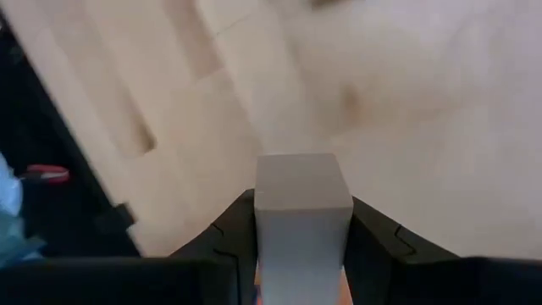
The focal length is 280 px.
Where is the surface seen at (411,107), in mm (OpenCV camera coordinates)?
(86, -29, 170)

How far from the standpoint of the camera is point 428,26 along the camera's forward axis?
154 millimetres

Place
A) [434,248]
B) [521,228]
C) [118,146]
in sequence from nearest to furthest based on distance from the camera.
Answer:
[434,248], [521,228], [118,146]

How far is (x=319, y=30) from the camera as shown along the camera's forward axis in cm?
17.2

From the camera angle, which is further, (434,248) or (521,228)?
(521,228)

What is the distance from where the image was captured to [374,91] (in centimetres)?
17.3

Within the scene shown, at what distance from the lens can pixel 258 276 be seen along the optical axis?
0.090 meters

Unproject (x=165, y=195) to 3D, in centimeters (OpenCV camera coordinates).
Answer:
(-10.0, 3.8, 25.8)

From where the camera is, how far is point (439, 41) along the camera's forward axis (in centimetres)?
15.4

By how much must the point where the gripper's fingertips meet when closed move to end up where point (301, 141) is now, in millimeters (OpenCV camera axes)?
(10, -28, 90)

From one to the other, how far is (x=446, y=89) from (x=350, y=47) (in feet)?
0.203

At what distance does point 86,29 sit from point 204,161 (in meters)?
0.147

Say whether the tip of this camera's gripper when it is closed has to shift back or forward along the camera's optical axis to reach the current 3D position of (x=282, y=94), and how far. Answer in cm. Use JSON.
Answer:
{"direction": "forward", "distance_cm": 8.3}

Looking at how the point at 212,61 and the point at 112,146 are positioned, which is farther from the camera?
the point at 112,146

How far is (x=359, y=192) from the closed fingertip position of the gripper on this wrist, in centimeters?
10.3

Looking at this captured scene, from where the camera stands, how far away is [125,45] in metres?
0.220

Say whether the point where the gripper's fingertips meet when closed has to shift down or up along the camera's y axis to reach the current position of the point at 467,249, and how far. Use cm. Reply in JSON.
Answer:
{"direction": "down", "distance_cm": 4.6}

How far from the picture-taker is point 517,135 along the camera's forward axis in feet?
0.514

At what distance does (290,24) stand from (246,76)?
0.151ft

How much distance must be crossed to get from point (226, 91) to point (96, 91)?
130mm

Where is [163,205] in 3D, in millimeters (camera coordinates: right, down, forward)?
(-104, 49, 263)

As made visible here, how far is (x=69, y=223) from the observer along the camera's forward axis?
32.4 cm

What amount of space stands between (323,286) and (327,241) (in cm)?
2.1

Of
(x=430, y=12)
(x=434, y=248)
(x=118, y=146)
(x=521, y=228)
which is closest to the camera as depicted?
(x=434, y=248)

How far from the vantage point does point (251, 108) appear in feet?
0.666

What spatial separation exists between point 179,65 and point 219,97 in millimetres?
41

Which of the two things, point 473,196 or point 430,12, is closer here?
point 430,12
